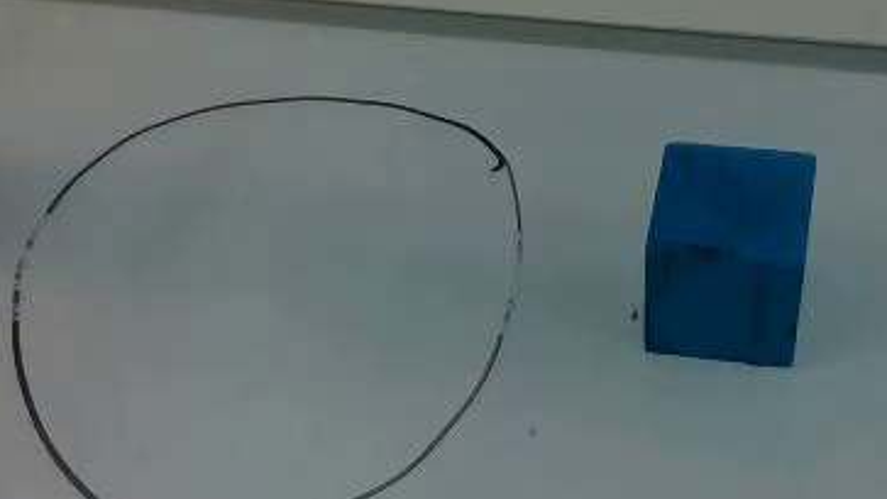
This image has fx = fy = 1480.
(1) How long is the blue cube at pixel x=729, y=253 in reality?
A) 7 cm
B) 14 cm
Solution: A) 7 cm
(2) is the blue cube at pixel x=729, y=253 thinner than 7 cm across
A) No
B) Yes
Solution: B) Yes
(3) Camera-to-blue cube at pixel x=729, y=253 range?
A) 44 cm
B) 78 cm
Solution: A) 44 cm
